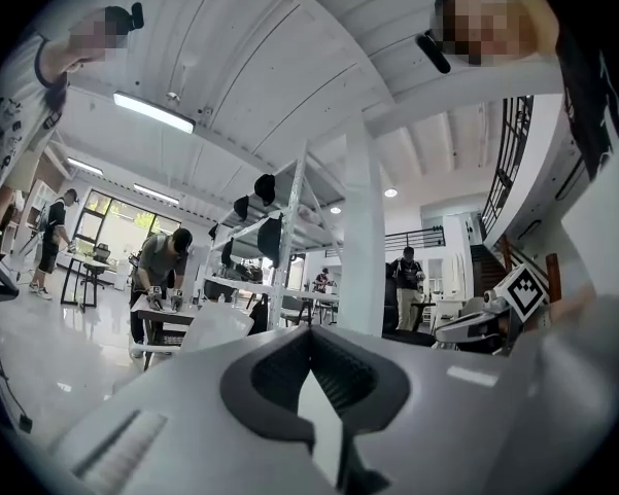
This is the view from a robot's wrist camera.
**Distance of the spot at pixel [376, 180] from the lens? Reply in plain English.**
The z-distance from the camera to the spot at pixel [376, 180] is 1.139 m.

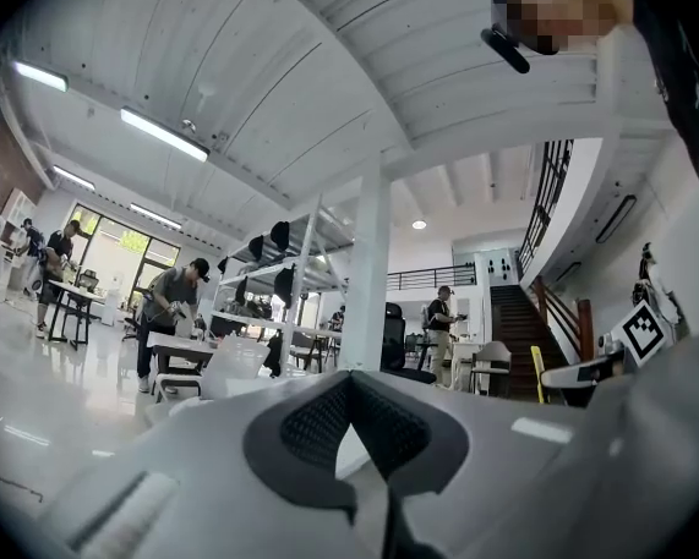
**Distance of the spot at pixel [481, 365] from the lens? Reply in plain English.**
The z-distance from the camera to the spot at pixel [481, 365] is 2.196 m.

